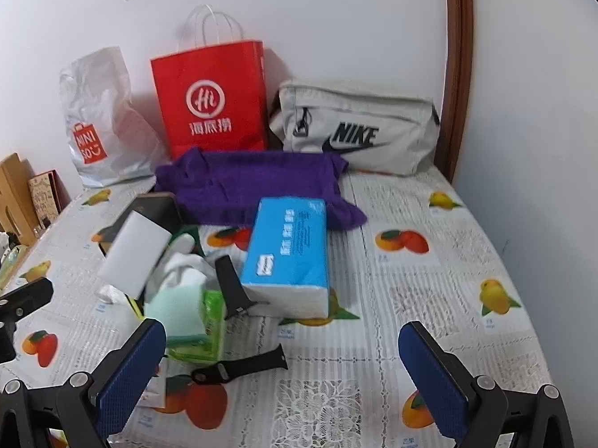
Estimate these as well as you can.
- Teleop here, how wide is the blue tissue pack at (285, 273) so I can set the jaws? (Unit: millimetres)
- 84 mm
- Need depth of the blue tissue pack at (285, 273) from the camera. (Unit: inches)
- 10.6 in
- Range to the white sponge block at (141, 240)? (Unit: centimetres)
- 25.9 cm
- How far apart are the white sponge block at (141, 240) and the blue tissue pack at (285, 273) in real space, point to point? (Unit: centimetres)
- 15.3 cm
